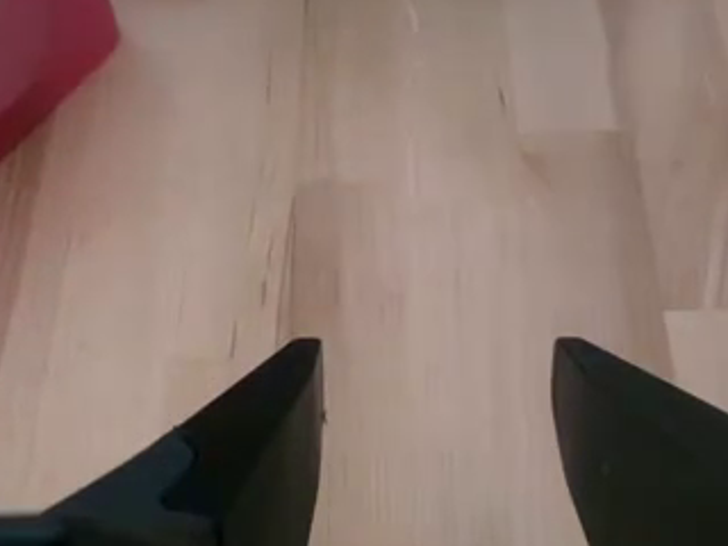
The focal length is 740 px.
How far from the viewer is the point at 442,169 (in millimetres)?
301

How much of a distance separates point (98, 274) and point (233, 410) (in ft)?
0.775

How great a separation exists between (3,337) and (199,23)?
165mm

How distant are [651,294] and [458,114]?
10.8 centimetres

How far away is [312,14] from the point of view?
0.340 m

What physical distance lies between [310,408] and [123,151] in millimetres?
257

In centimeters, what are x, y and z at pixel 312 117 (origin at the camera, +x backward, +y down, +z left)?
(-31.8, -6.8, 2.2)

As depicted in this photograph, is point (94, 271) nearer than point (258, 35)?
Yes

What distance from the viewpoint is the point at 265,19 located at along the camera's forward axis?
34.2cm

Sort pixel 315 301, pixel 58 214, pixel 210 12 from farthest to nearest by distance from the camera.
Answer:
1. pixel 210 12
2. pixel 58 214
3. pixel 315 301

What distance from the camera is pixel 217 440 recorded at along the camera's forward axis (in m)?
0.074

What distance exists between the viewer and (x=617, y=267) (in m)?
0.277

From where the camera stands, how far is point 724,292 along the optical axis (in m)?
0.270

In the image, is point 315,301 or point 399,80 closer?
point 315,301

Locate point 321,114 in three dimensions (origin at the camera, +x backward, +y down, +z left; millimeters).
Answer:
(-318, -69, 18)

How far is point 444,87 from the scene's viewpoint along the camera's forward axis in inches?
12.47

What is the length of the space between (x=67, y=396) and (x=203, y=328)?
56 millimetres

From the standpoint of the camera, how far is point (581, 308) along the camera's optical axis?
0.273 m

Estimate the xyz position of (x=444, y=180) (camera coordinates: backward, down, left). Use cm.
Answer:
(-29.9, -3.8, -3.3)

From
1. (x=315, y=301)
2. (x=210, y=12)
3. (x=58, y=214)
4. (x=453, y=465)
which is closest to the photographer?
(x=453, y=465)

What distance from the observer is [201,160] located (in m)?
0.315

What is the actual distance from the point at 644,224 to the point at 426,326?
0.309 ft

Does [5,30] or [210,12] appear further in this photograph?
[210,12]
